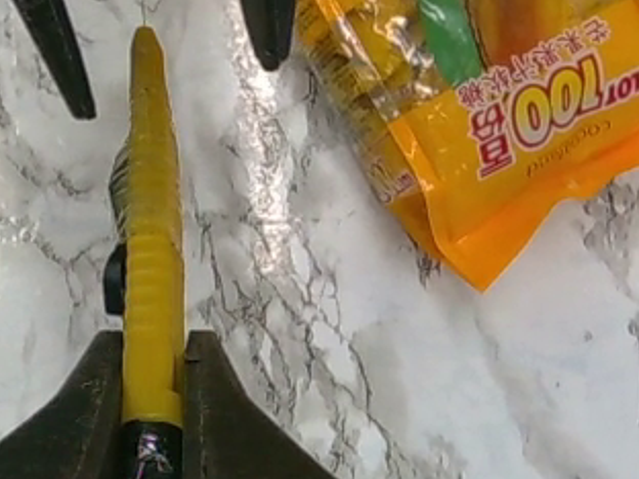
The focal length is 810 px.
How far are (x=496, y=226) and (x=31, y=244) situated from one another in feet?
0.72

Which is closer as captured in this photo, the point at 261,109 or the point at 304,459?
the point at 304,459

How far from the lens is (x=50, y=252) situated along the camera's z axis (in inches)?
15.17

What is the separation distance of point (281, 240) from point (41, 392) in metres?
0.14

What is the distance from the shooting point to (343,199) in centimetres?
40.5

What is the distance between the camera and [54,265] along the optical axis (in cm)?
38.5

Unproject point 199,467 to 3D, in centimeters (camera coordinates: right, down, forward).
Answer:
(-1.3, 2.5, 8.6)

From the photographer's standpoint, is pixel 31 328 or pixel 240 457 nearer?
pixel 240 457

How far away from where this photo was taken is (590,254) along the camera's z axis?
1.360 ft

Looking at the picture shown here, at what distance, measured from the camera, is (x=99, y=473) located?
0.287 ft

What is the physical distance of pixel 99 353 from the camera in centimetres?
12.9

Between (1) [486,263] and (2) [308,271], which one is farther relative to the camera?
(2) [308,271]

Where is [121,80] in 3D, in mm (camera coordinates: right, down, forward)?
(-101, -81, 401)

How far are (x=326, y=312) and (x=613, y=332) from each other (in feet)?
0.45

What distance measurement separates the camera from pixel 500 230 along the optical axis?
0.37m

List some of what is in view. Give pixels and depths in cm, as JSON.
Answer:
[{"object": "yellow utility knife", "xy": [150, 211], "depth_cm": 13.7}]

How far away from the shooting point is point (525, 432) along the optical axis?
1.310 feet

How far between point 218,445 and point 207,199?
0.31 m
